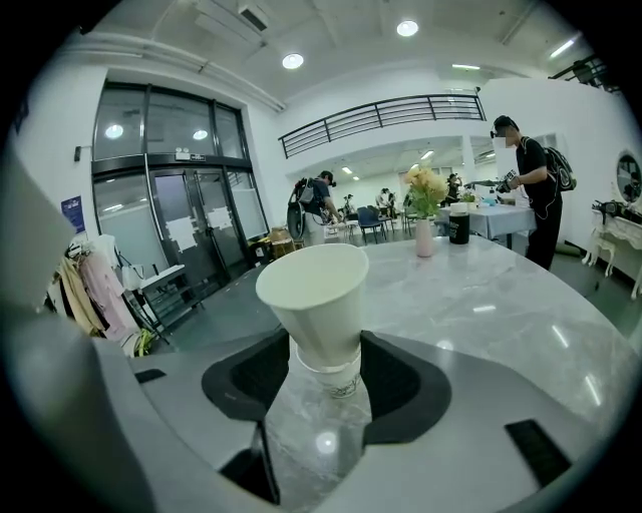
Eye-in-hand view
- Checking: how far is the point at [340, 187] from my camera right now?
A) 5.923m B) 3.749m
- A
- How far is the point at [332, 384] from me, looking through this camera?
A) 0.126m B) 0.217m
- A
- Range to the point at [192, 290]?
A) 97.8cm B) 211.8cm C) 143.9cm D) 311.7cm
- B
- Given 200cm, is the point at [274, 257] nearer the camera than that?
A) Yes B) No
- B
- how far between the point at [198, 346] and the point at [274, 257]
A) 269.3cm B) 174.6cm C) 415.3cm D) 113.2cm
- A
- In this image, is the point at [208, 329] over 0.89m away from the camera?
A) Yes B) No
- A
